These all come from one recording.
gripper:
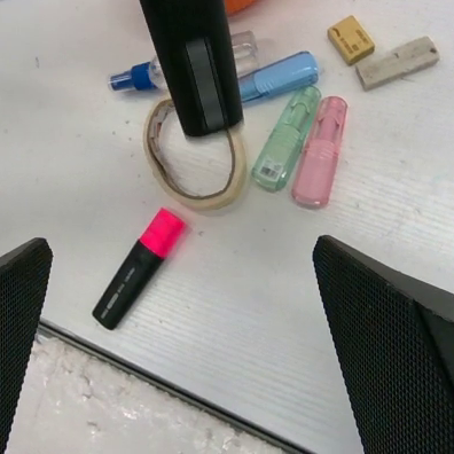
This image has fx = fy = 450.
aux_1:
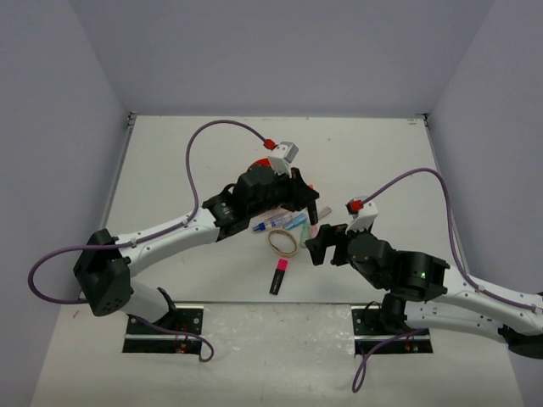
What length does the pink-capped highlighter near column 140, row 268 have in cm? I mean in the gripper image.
10.4
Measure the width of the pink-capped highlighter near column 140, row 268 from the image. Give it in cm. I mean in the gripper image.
2.5
